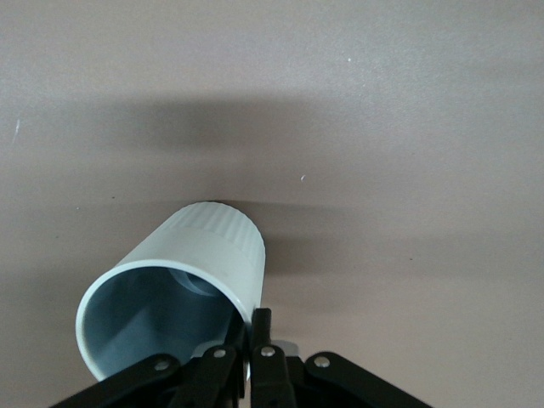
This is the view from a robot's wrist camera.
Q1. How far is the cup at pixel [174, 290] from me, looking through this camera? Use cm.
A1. I'd estimate 22.2 cm.

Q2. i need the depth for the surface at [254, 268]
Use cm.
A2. Roughly 17.8 cm.

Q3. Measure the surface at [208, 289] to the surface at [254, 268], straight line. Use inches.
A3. Best guess: 2.9 in.

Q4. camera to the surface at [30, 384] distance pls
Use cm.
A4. I'd estimate 29.3 cm.

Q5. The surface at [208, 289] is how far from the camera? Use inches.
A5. I'd say 9.3 in.

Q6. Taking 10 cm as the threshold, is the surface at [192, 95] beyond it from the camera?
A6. yes

